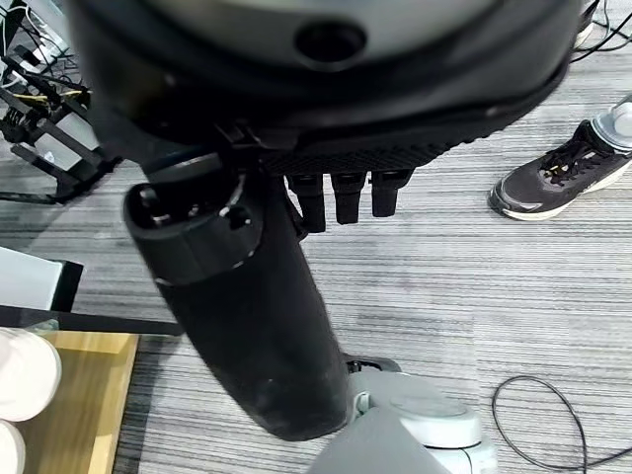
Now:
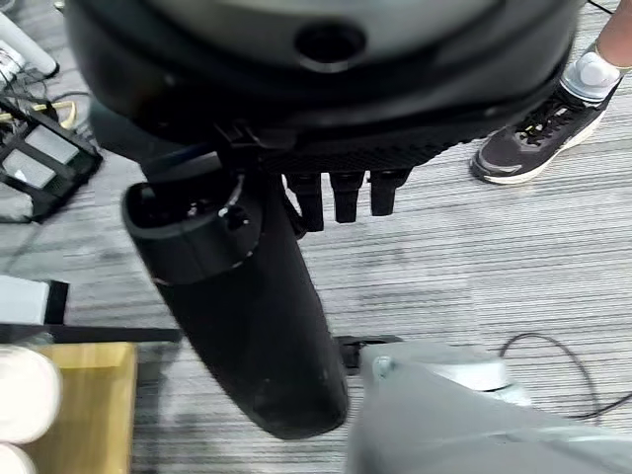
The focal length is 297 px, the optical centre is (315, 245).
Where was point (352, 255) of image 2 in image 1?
[357, 272]
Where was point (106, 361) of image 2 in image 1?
[107, 347]
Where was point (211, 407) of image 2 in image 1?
[201, 404]
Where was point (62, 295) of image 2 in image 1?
[75, 277]
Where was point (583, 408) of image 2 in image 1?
[571, 459]
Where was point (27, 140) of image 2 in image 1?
[58, 125]
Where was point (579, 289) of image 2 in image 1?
[583, 337]
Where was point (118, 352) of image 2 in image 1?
[120, 339]
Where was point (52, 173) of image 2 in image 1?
[79, 158]
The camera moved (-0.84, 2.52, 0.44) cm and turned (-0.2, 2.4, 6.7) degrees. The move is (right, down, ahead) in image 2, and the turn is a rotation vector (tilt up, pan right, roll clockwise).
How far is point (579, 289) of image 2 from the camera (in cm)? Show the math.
Same point in image 1: (583, 337)
Lens distortion: small
Without the rotation = (583, 337) rotated by (0.2, -2.4, -6.7) degrees = (569, 303)
Parallax in y = 303 - 289 = 14 px
Pixels from centre = 303 - 245 = 58 px
Depth = (focal length · move down - pixels from centre · move ahead) / parallax = (297 · 2.52 - 58 · 0.44) / 14 = (748.44 - 25.52) / 14 = 722.92 / 14 = 51.6 cm
